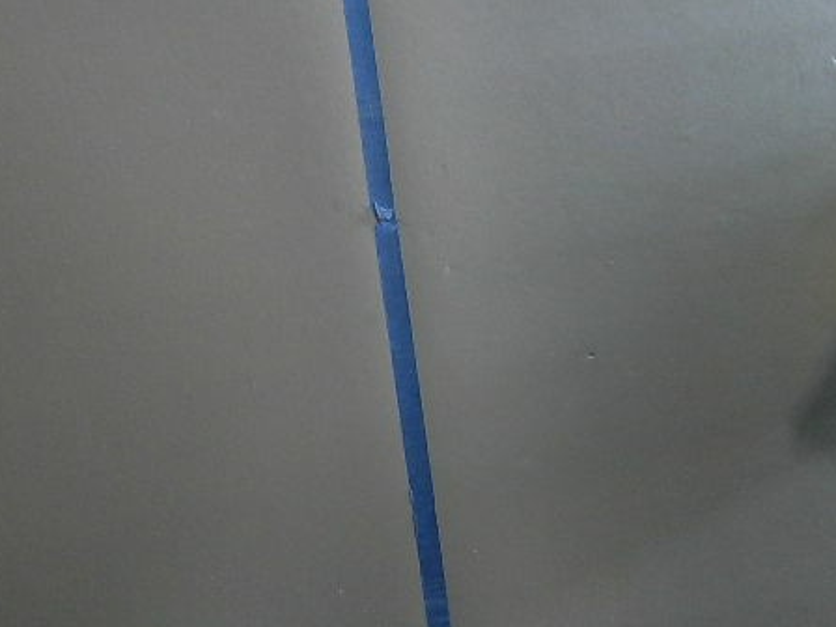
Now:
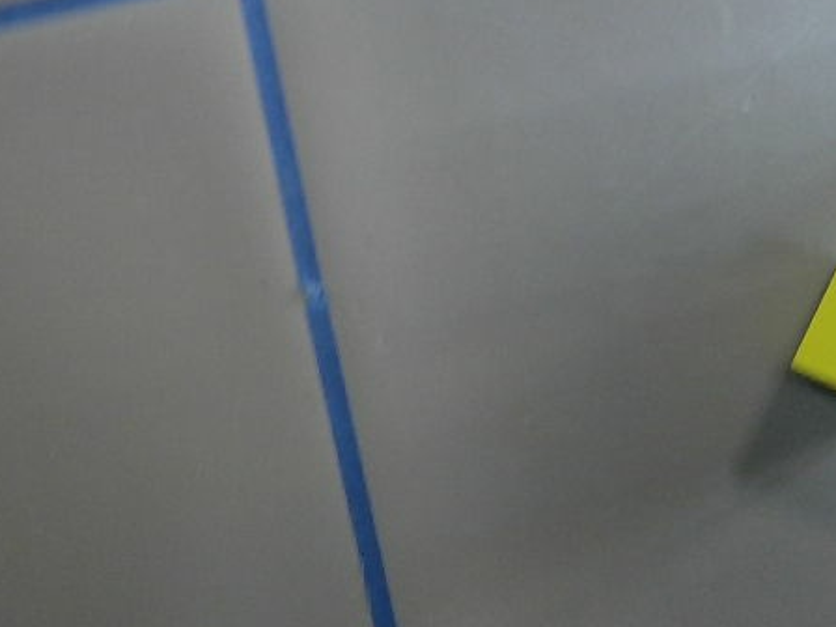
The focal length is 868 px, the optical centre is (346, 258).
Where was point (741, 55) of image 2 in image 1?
[833, 7]
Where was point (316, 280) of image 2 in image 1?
[388, 204]
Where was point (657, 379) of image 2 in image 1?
[723, 329]
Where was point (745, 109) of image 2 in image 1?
[832, 62]
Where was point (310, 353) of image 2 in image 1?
[376, 277]
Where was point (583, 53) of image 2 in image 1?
out of view
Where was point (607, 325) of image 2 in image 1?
[677, 270]
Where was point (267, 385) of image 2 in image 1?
[331, 306]
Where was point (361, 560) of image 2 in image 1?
[411, 489]
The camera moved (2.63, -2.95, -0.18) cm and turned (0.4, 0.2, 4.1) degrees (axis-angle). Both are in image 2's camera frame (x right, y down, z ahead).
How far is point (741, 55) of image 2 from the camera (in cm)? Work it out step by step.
Same point in image 1: (833, 7)
Lens distortion: small
With the camera's turn undone = (833, 7) rotated by (-0.4, -0.2, -4.1) degrees = (809, -20)
Shift in y = -20 - 55 = -75 px
Pixels from centre = -20 - 258 = -278 px
Depth = (focal length · move down - pixels from centre · move ahead) / shift = (868 · (-2.95) - (-278) · (-0.18)) / (-75) = (-2560.6 - 50.04) / (-75) = -2610.64 / (-75) = 34.8 cm
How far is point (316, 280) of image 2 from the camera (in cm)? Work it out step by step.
Same point in image 1: (388, 204)
Lens distortion: small
With the camera's turn undone = (388, 204) rotated by (-0.4, -0.2, -4.1) degrees = (381, 207)
Shift in y = 207 - 280 = -73 px
Pixels from centre = 207 - 258 = -51 px
Depth = (focal length · move down - pixels from centre · move ahead) / shift = (868 · (-2.95) - (-51) · (-0.18)) / (-73) = (-2560.6 - 9.18) / (-73) = -2569.78 / (-73) = 35.2 cm
